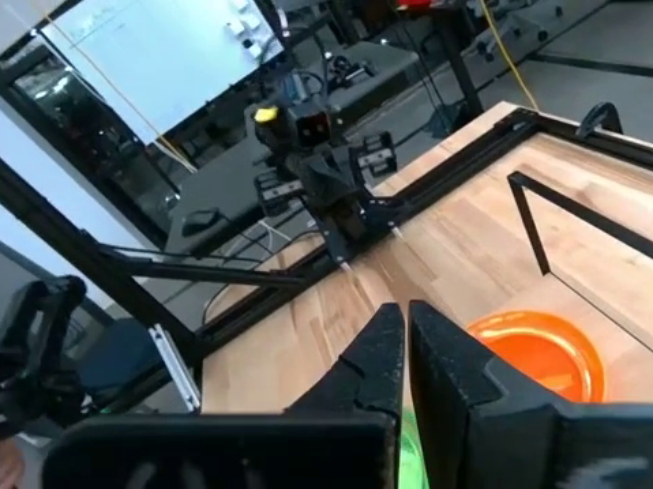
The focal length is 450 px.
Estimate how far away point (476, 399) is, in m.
0.061
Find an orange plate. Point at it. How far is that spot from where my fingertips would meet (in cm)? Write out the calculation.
Where the fingertips would meet: at (406, 321), depth ≈ 10.9 cm
Orange plate: at (544, 346), depth ≈ 41.6 cm
Ahead = object depth − fingertip depth = 41.6 − 10.9 = 30.7 cm
Right of the fingertips ≈ 16.0 cm
Down from the fingertips ≈ 7.7 cm
Total distance = √(ahead² + right² + down²) = √(30.7² + 16.0² + 7.7²) = 35.5 cm
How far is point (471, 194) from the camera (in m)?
0.755
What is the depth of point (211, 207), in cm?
120.9
